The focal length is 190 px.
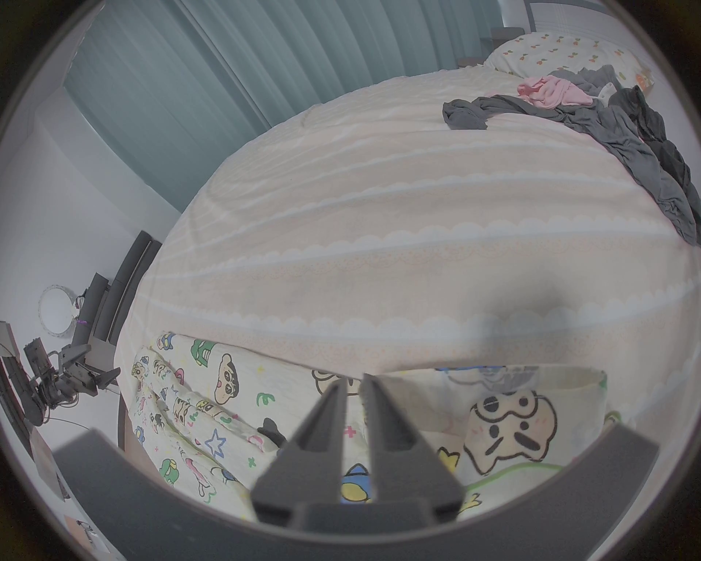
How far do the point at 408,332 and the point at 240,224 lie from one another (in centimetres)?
33.0

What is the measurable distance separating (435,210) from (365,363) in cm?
14.1

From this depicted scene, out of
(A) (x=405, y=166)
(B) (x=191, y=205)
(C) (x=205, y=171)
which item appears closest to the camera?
(A) (x=405, y=166)

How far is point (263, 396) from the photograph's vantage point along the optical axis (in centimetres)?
13.1

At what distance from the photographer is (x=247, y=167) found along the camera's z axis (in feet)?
1.78

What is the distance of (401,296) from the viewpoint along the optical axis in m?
0.13

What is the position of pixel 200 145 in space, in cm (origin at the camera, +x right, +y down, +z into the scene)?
(-126.6, -114.3, 111.1)

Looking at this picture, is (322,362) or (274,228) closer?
(322,362)

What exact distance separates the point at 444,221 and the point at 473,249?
0.119ft

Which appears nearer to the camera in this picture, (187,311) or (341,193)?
(341,193)

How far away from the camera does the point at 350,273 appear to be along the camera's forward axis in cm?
15.9

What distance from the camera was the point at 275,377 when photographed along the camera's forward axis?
0.446 ft

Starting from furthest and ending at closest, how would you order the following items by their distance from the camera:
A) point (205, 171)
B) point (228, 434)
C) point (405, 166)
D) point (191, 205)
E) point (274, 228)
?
1. point (205, 171)
2. point (191, 205)
3. point (274, 228)
4. point (405, 166)
5. point (228, 434)

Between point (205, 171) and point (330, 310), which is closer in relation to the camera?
point (330, 310)

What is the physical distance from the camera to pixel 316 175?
0.28 m

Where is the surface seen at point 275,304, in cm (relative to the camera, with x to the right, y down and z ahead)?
(-7.2, 2.3, 17.6)

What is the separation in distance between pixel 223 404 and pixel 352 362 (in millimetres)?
140

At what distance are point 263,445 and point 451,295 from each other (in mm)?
179

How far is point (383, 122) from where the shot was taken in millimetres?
288

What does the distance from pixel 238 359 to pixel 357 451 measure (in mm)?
132

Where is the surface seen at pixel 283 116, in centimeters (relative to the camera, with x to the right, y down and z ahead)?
(-45.8, -113.4, 100.9)

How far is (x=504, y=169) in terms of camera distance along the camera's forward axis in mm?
150

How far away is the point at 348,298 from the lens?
149mm
